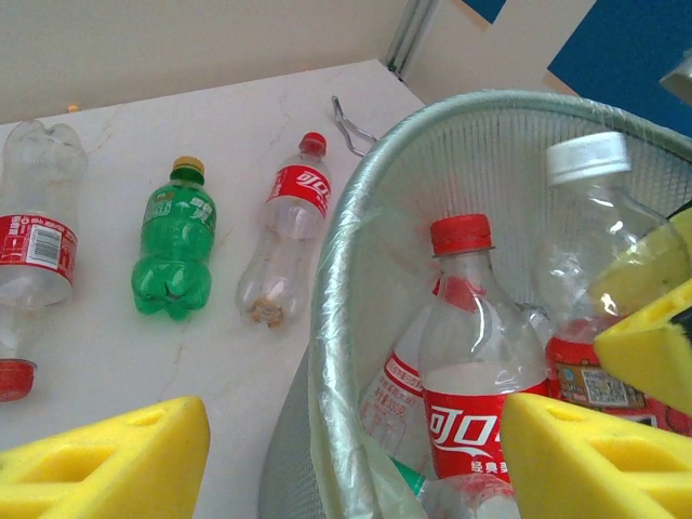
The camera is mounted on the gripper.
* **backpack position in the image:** not in frame
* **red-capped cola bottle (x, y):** (x=471, y=363)
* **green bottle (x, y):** (x=173, y=249)
